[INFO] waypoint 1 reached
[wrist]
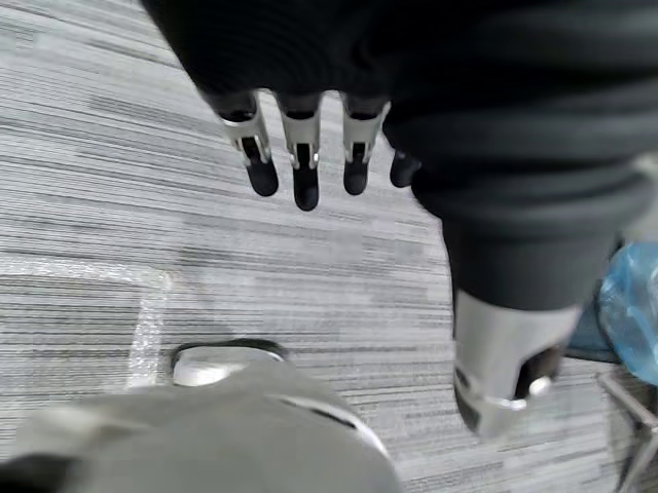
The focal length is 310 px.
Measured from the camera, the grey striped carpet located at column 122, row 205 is 21 inches away.
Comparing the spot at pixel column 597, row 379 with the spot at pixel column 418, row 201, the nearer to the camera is the spot at pixel column 418, row 201.
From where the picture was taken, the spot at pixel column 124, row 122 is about 22 inches away.
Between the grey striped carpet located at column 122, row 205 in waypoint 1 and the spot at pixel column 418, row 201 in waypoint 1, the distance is 24 inches.
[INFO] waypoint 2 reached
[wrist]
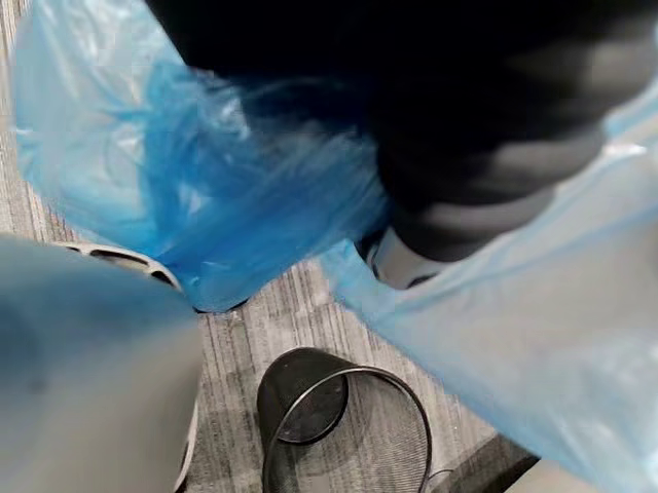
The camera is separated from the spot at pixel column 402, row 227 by 3 inches.
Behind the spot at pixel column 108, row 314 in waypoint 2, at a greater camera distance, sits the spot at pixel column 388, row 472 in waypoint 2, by 22 inches.
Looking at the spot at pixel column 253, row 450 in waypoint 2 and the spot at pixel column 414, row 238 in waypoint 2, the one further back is the spot at pixel column 253, row 450 in waypoint 2.
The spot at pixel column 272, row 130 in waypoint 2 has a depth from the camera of 3 inches.
